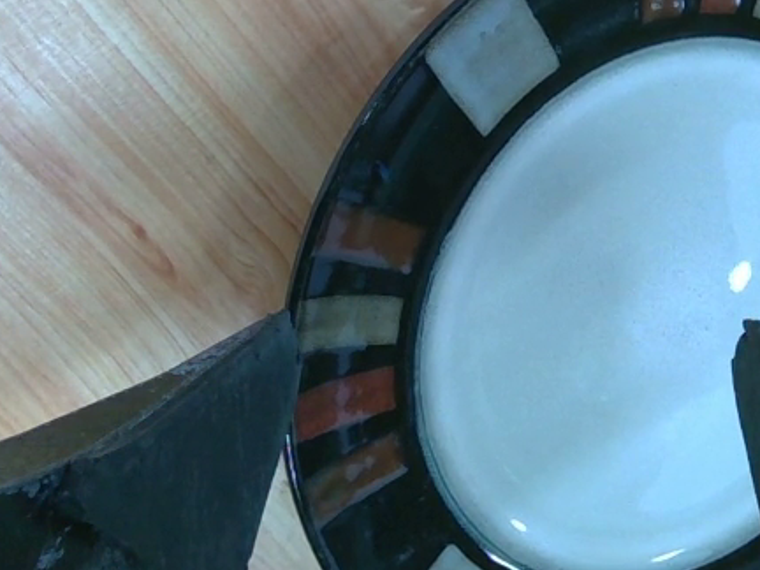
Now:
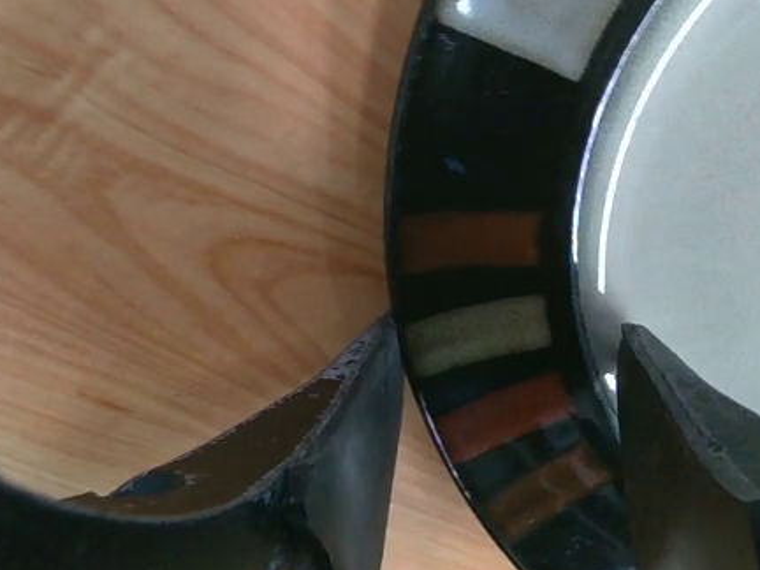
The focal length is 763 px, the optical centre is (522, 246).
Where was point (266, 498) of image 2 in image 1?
on the gripper
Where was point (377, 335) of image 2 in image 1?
on the gripper
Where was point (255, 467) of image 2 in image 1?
on the gripper
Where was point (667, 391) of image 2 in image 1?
on the gripper
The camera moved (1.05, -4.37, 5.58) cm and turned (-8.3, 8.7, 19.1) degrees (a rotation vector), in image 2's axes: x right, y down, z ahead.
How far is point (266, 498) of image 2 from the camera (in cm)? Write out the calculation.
Same point in image 1: it moves with the camera, so can't triangulate
Estimated depth: about 6.7 cm
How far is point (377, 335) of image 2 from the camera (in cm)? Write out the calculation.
Same point in image 1: it moves with the camera, so can't triangulate
Estimated depth: about 12.8 cm
